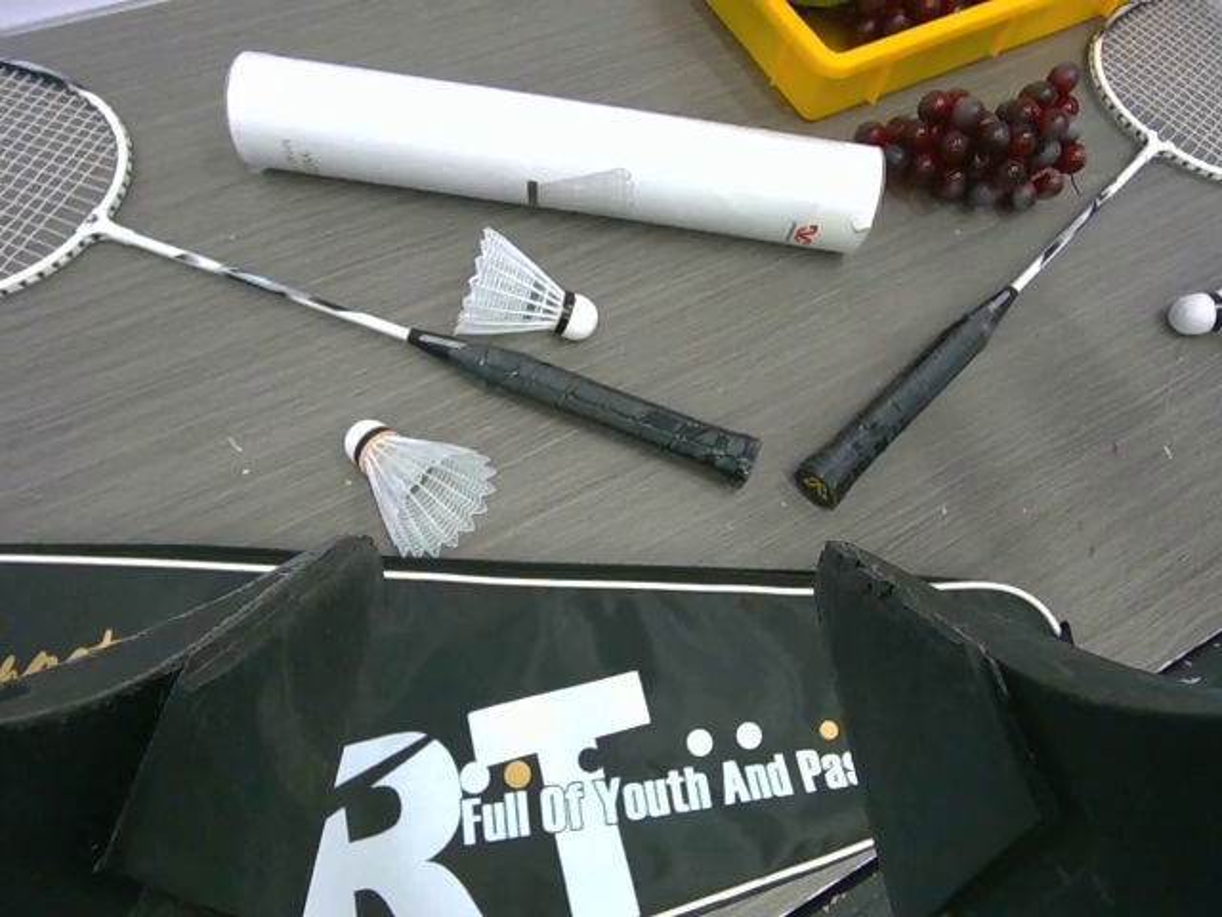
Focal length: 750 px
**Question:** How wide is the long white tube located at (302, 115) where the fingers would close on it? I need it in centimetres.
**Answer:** 6 centimetres.

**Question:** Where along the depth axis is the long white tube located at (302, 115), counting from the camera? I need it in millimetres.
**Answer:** 440 millimetres.

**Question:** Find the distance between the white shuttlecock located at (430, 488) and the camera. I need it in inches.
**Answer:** 14 inches.

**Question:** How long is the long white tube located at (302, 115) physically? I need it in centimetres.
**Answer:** 39 centimetres.

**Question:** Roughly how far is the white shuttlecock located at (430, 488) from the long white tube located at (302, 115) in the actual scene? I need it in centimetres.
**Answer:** 25 centimetres.

